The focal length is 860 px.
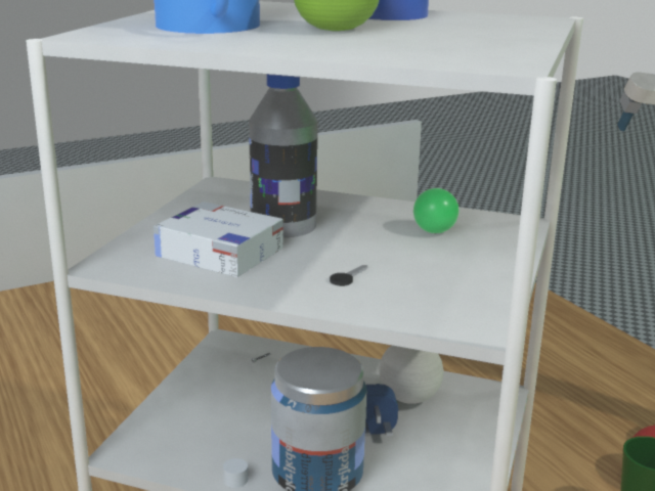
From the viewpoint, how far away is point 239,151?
173.8 cm

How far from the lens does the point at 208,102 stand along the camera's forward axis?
933 millimetres

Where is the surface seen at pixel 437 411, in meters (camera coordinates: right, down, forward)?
(0.113, 0.171, 0.891)

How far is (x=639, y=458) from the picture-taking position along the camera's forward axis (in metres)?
1.038

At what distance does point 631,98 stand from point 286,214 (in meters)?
0.823

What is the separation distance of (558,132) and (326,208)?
0.237 m

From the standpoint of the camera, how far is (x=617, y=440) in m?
1.202

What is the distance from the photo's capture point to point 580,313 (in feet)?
5.104

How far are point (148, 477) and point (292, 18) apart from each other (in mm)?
434

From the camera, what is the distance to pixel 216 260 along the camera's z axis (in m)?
0.725

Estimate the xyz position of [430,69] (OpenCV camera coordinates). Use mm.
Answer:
(67, -115, 562)

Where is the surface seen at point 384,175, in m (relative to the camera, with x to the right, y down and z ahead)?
(0.127, -0.158, 1.936)

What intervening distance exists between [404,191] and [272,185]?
121.9cm

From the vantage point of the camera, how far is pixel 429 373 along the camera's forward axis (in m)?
0.870

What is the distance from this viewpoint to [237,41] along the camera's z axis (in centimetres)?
65.1

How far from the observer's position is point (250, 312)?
2.209 feet

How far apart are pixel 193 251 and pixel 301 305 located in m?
0.118

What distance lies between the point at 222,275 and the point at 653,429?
2.156 feet
